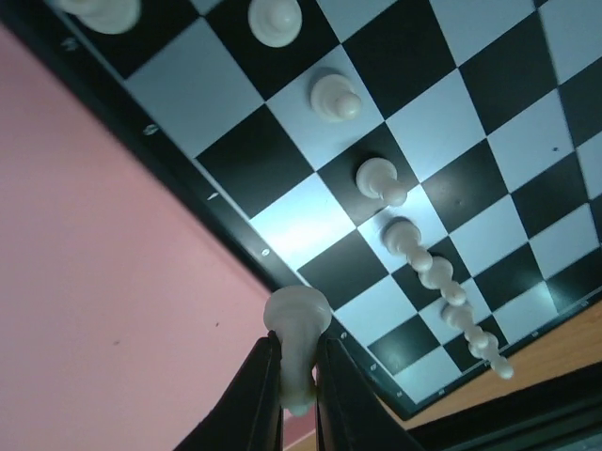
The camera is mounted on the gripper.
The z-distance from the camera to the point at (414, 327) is 19 cm.
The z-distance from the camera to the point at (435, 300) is 18 cm.
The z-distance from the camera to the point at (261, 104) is 13 cm.
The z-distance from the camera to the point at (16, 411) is 18 cm.
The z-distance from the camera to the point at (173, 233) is 15 cm.
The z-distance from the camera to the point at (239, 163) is 13 cm.
